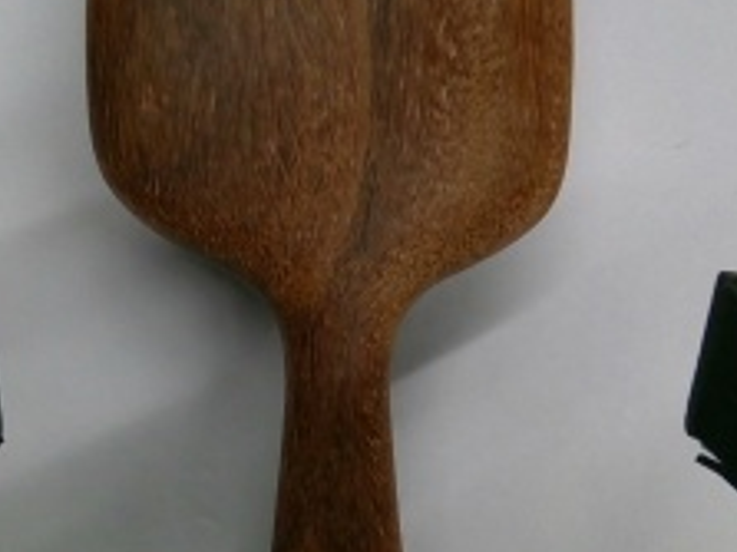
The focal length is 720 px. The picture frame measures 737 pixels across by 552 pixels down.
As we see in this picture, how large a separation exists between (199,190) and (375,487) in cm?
5.4

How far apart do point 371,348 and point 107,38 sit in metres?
0.06

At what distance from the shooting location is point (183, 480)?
13.1 centimetres

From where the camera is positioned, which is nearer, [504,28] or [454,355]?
[504,28]

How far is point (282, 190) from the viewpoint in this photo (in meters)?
0.11

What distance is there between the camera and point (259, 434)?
0.14 metres

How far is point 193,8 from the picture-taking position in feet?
0.36

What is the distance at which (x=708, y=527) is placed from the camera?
0.15 metres

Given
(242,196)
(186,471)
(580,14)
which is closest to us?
(242,196)

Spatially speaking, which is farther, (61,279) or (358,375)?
(61,279)

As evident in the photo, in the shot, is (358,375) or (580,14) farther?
(580,14)

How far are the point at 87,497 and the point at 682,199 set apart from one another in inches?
5.56

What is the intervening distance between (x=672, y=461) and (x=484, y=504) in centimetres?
4.2

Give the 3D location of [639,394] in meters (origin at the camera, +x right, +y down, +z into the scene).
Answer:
(0.056, 0.025, 0.156)

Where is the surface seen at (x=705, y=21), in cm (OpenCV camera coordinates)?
(8.0, -6.1, 18.1)

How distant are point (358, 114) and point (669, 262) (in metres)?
0.09

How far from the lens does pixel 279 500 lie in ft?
0.37

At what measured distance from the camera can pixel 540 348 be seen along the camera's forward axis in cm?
15.3

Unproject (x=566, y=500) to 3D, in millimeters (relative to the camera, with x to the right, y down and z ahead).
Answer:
(39, 45, 147)

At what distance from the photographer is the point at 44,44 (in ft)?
0.47

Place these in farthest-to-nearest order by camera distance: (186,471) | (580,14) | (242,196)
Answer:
(580,14) → (186,471) → (242,196)

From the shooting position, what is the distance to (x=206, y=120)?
109mm

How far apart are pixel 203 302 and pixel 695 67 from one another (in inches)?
5.02
